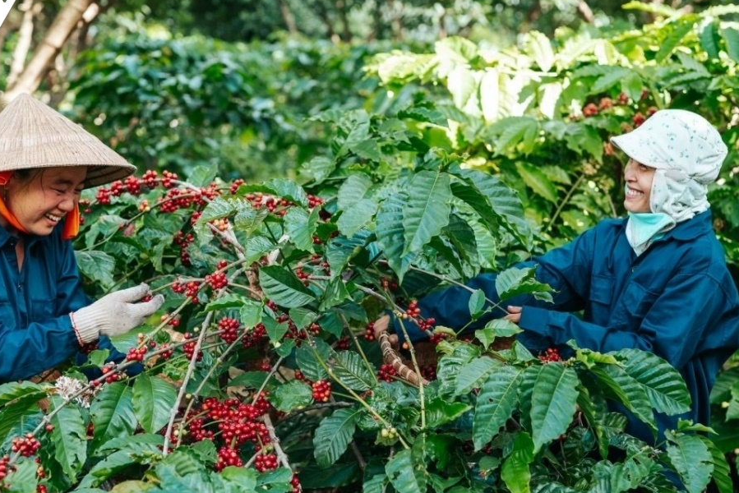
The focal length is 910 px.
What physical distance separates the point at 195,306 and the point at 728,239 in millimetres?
1983

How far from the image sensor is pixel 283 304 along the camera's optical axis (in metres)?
2.07

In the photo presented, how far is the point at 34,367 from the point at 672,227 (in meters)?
1.69

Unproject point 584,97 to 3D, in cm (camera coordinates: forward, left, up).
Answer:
(350, -81, 56)

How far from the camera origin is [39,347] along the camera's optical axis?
2134 millimetres

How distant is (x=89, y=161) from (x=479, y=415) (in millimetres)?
1177

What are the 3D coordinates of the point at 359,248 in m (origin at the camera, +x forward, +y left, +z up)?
(2.12, 0.02, 0.00)

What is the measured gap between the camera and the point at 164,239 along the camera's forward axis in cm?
262

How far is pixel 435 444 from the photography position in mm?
1913

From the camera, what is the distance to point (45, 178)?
2296mm

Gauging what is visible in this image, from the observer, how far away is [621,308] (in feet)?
8.27

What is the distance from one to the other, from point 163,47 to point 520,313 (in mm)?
4878

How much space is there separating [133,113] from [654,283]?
4819 mm

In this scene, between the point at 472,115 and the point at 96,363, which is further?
the point at 472,115

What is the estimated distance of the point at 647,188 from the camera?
8.33ft

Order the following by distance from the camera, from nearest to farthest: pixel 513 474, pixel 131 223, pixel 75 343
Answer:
pixel 513 474 < pixel 75 343 < pixel 131 223

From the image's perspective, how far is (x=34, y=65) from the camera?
13.2ft

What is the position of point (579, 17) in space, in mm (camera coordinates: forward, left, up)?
(9749, -2200, 2397)

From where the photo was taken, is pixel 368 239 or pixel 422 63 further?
pixel 422 63

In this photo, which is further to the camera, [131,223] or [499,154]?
[499,154]

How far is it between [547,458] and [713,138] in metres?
1.03

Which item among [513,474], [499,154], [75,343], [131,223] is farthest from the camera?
[499,154]

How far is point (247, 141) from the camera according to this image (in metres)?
6.72
